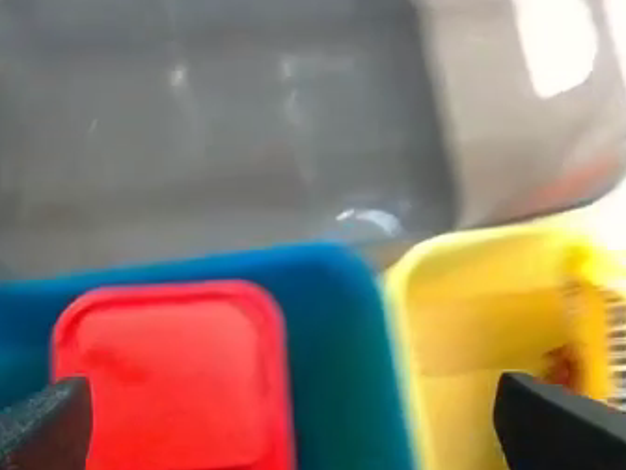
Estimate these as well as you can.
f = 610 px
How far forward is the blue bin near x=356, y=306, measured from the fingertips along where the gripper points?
5.2 centimeters
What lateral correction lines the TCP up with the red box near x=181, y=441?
left by 2.3 centimeters
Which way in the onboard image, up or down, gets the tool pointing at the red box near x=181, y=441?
down
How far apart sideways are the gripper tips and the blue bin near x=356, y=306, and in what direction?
right by 2.0 centimeters
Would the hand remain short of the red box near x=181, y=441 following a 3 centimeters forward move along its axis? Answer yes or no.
no
